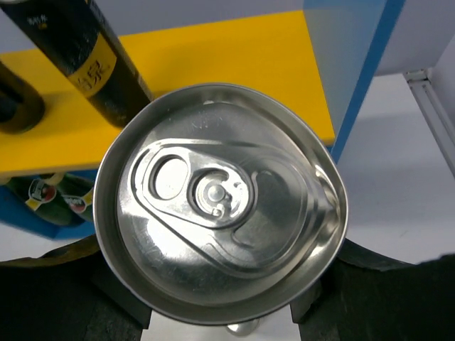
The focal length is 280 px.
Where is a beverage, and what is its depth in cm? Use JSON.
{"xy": [72, 31], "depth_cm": 19.8}
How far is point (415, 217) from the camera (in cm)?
48.5
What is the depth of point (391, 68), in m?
0.632
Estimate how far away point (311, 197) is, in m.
0.079
